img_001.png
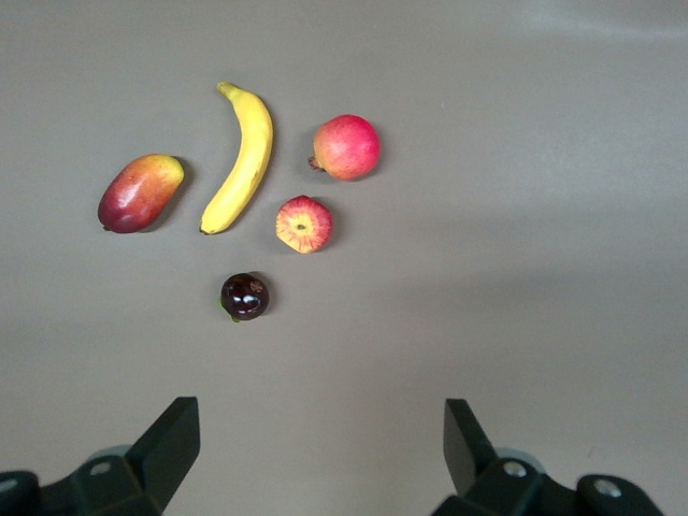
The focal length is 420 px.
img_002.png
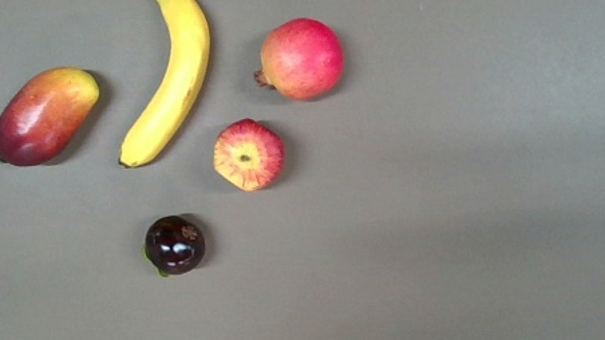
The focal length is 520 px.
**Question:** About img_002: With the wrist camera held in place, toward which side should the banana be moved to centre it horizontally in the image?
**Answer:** Right.

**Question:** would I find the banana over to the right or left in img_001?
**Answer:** Left.

